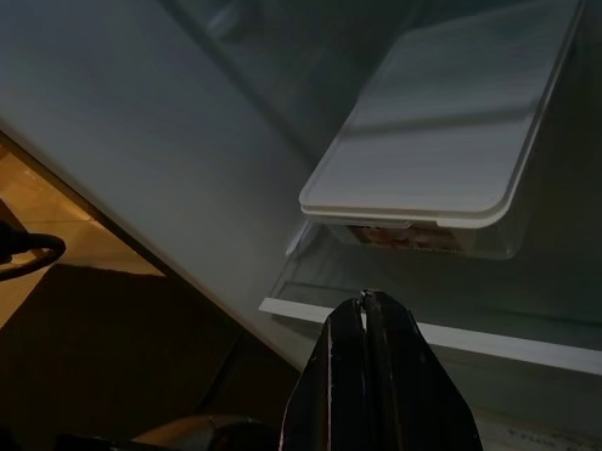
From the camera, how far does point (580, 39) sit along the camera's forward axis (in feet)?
0.990

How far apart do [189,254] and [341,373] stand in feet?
0.820

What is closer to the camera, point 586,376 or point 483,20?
point 586,376

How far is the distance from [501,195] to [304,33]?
8.79 inches

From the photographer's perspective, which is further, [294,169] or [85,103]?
[294,169]

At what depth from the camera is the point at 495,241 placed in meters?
0.245

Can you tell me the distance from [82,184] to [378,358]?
23.7 cm

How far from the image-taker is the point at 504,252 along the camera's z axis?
25.0cm

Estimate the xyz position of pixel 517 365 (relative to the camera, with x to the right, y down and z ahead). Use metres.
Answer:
(0.095, 0.061, 0.212)

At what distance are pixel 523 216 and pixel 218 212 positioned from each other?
187 mm

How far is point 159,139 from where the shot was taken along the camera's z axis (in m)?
0.303

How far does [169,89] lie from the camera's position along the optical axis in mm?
309

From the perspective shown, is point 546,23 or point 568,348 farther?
point 546,23

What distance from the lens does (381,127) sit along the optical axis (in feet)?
1.041

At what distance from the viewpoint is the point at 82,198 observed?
279 millimetres

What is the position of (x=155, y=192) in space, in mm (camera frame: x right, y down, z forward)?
(-87, -20, 299)

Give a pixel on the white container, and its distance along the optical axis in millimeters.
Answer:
(448, 108), 295 millimeters

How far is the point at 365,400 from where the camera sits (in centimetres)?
7.3
